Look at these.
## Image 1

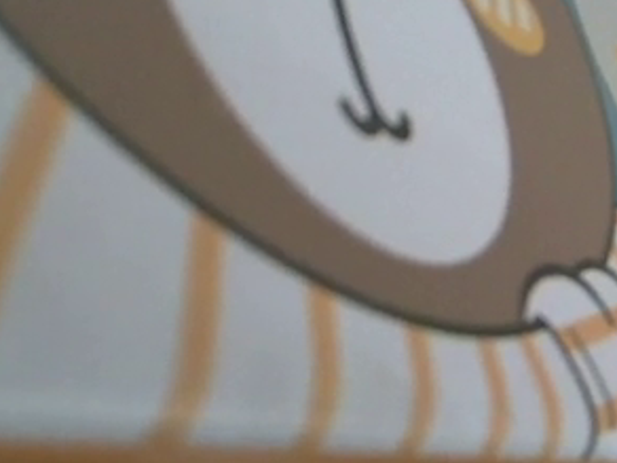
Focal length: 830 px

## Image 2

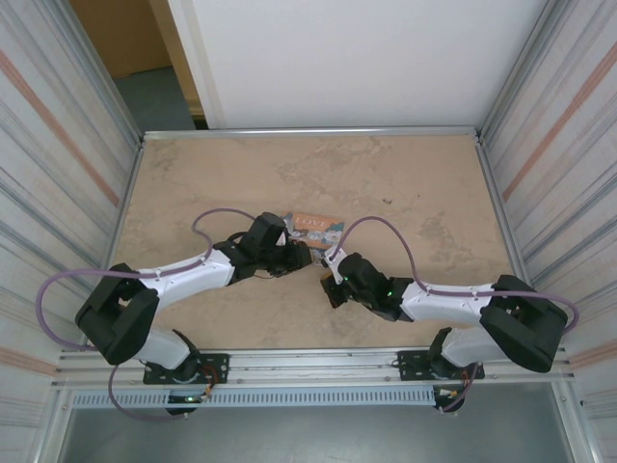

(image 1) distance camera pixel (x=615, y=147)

72 millimeters from the camera.

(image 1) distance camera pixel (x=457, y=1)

64 millimeters.

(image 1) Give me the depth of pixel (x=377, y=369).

Pixel (x=377, y=369) sits about 45 millimeters away.

